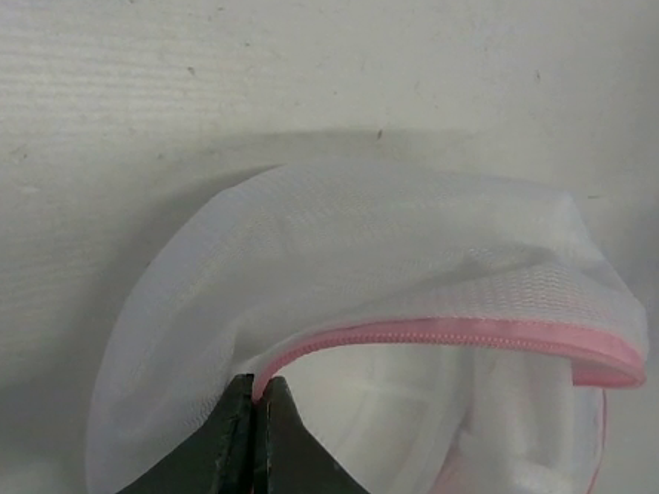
**Range to the surface at (58, 281)?**
15.6 centimetres

**Range to the surface at (156, 144)?**
16.9 centimetres

**Range to the surface at (205, 288)?**
17.9 centimetres

**Range to the surface at (49, 493)?**
16.0 centimetres

**Range to the surface at (39, 74)?**
14.9 centimetres

**Range to the surface at (230, 318)?**
18.2 centimetres

**How much distance separates the camera from the surface at (135, 3)?**
16.2 centimetres

